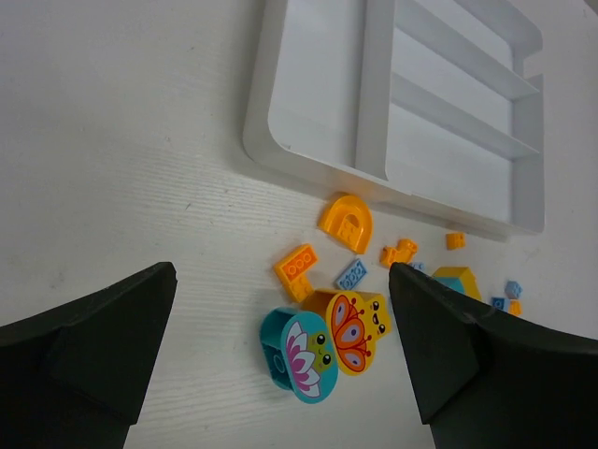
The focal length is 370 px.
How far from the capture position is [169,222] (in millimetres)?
233

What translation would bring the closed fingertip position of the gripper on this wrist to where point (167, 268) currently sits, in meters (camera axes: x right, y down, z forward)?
(-0.046, -0.001, -0.008)

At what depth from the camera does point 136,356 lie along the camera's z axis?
11.3 cm

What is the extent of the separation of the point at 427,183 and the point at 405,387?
0.197 meters

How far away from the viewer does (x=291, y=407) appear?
270mm

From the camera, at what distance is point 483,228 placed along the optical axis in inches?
16.18

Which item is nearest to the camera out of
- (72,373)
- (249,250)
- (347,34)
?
(72,373)

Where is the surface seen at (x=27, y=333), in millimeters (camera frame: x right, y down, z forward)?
(-58, 22, 77)

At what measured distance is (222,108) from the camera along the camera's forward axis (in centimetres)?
25.8

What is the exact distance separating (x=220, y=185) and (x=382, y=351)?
20.0cm

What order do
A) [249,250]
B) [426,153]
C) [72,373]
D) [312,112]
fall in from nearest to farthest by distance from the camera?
[72,373], [249,250], [312,112], [426,153]

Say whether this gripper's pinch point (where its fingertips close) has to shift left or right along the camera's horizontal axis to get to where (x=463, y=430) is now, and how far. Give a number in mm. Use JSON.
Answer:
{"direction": "right", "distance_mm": 44}

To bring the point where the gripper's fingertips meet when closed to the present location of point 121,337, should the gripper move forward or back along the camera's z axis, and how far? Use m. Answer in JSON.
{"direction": "back", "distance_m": 0.046}

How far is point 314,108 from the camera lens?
29.9 cm

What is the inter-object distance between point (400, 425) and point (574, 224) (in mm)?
433

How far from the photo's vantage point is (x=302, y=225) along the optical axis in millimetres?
287

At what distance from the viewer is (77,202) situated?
207mm

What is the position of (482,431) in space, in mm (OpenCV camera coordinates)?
(39, 44, 78)

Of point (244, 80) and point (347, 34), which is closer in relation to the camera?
point (244, 80)

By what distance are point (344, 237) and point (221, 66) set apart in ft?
0.515

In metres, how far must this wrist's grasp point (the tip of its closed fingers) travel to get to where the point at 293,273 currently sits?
0.120

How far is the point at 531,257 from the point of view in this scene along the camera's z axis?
471mm

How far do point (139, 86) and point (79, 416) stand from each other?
0.670 feet

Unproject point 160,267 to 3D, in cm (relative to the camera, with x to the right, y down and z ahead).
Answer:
(-5.3, 1.4, 13.7)

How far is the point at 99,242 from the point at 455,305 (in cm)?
19.6

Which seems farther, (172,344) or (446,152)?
(446,152)

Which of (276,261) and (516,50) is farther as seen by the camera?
(516,50)
